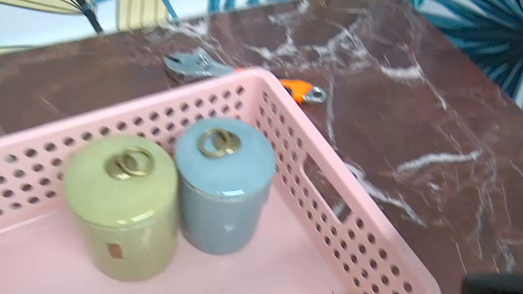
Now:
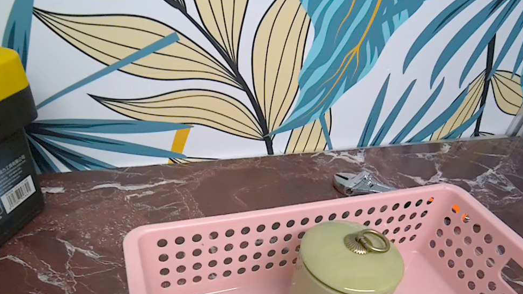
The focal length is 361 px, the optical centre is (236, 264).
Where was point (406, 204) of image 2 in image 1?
[211, 98]
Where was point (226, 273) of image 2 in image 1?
[14, 206]
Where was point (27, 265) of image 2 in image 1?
out of view
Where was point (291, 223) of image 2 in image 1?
[69, 141]
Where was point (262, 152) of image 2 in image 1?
[86, 31]
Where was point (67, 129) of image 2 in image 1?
out of view
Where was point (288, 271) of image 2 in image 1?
hidden
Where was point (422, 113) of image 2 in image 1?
out of view
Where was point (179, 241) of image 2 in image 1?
out of view
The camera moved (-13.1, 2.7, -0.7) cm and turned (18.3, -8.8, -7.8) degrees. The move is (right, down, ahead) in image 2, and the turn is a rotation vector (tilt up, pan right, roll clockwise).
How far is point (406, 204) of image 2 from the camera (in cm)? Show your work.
Match in image 1: (211, 98)
Lens distortion: small, but non-square pixels can throw off triangulation
Estimated depth ≈ 37.1 cm
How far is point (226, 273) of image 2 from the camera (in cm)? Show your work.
Match in image 1: (14, 206)
Lens distortion: small
With the camera's turn undone = (14, 206) rotated by (-18.3, 8.8, 7.8) degrees = (88, 298)
Parallax in x = 88 - 226 = -138 px
Pixels from centre = 88 - 236 = -148 px
Depth = (focal length · move right - pixels from centre · move ahead) / parallax = (361 · (-13.1) - (-148) · (-0.7)) / (-138) = (-4729.1 - 103.6) / (-138) = -4832.7 / (-138) = 35.0 cm
